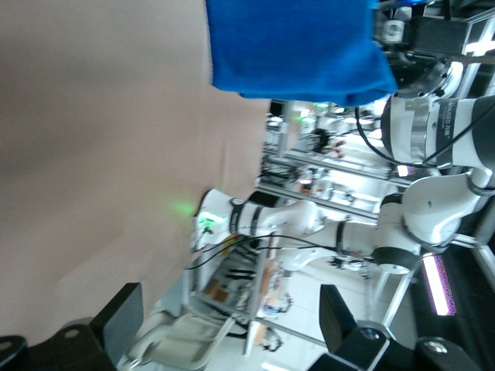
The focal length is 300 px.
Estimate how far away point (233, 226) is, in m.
1.001
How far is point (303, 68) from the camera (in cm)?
24.8
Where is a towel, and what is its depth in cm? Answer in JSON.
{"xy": [310, 50], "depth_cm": 24.1}
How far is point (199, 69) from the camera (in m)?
0.805
